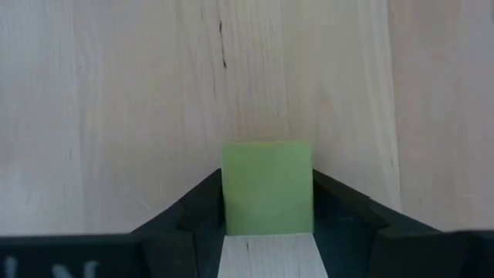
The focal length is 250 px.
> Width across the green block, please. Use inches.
1.1in
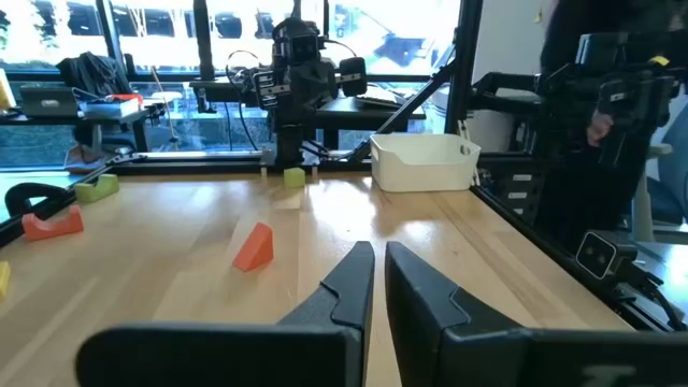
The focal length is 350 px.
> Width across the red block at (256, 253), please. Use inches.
1.5in
